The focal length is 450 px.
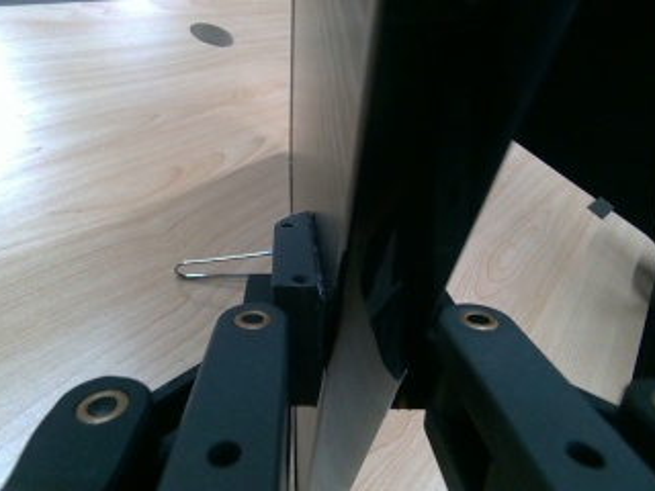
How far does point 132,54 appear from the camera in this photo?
402 mm

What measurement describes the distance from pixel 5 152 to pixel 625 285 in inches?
21.68

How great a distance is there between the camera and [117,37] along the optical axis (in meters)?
0.411

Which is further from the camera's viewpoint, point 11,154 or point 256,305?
point 11,154

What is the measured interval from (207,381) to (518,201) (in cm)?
48.4

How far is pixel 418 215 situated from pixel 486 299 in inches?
12.86

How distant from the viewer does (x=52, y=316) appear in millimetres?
222

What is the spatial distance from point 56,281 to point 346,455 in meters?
0.208

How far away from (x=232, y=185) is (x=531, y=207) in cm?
32.6

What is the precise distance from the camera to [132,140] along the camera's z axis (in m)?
0.329

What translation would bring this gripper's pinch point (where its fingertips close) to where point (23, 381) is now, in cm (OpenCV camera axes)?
(-14.5, 6.2, 8.6)

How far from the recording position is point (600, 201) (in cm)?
55.8

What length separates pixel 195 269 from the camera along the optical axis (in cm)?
27.7

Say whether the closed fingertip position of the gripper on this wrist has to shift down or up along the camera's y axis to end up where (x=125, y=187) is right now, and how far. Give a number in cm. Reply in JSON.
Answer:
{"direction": "up", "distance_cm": 4.2}

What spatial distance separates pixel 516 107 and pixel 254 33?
53.6 centimetres

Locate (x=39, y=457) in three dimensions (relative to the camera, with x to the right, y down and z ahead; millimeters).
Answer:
(-34, 25, 49)

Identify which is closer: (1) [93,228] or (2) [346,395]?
(2) [346,395]

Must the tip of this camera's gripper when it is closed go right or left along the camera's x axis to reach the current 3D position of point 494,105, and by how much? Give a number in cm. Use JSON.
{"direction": "right", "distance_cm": 1.8}

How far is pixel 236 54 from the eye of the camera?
47.4 cm

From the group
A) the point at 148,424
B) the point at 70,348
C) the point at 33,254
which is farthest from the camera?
the point at 33,254

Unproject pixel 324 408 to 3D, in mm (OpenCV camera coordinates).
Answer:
(-1, 33, 89)

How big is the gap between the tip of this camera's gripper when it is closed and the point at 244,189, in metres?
0.243

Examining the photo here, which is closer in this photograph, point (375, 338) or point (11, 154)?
point (375, 338)

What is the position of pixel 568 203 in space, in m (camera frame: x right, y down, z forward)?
(0.273, -0.048, 0.527)

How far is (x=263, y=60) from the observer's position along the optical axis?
0.486 m

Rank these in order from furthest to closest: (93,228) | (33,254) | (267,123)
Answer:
(267,123), (93,228), (33,254)

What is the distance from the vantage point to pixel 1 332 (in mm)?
207
